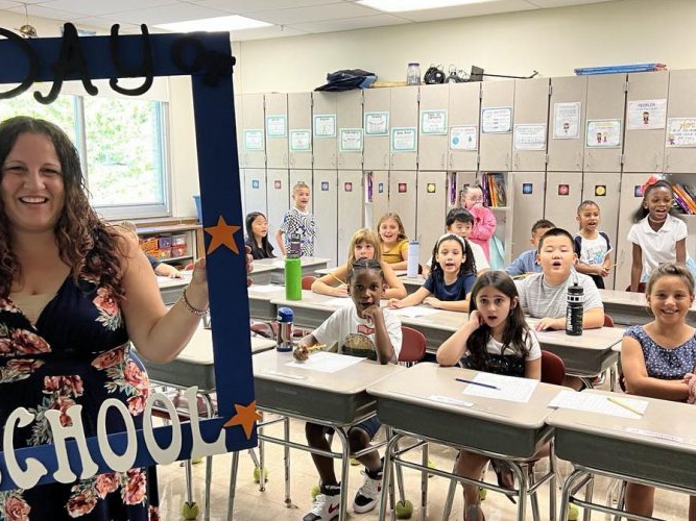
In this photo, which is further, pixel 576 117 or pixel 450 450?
pixel 576 117

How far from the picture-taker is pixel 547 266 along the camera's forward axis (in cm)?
328

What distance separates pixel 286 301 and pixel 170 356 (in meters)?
2.50

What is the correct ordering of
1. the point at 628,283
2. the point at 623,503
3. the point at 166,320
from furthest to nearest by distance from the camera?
1. the point at 628,283
2. the point at 623,503
3. the point at 166,320

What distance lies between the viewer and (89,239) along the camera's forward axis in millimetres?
1260

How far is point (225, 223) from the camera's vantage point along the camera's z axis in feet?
3.54

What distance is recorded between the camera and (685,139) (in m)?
5.41

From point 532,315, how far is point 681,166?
117 inches

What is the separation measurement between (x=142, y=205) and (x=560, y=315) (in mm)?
4644

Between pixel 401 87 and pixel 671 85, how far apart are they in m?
2.52

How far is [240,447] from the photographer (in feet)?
3.64

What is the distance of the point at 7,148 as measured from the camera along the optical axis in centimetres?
113

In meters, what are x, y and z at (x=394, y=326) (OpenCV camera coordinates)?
(0.21, 0.29, 2.87)

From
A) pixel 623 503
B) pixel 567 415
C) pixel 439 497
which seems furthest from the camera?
pixel 439 497

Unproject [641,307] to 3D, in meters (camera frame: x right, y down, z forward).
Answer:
(1.69, 0.27, 3.79)

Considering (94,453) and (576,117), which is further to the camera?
(576,117)

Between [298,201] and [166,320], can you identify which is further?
[298,201]

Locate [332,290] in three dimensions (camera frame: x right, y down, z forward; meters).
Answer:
(-0.09, 0.18, 3.96)

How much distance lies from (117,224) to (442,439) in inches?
50.2

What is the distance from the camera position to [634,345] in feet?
7.98

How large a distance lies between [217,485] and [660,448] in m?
2.08

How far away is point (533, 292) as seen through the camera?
132 inches

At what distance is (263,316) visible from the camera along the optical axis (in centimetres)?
394
